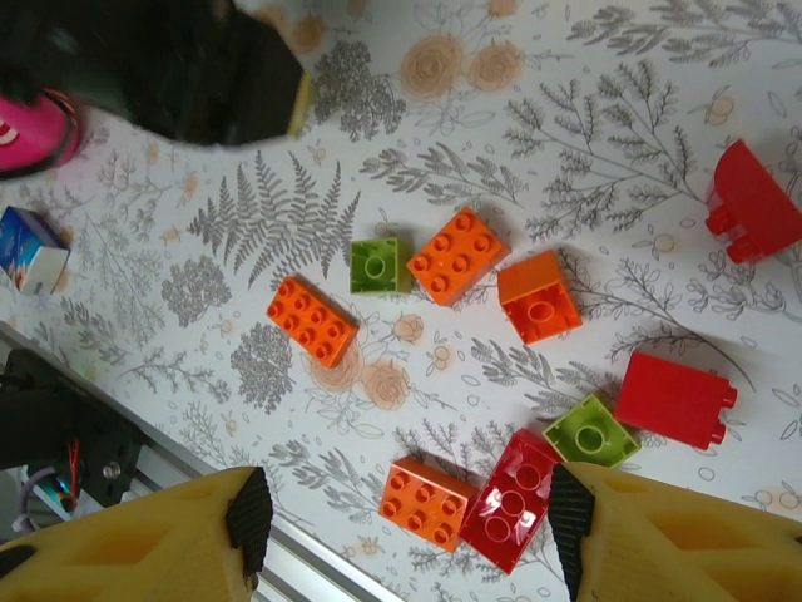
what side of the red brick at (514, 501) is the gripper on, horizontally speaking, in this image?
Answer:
left
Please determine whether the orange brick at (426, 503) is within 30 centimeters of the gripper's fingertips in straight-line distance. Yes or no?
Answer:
Yes.
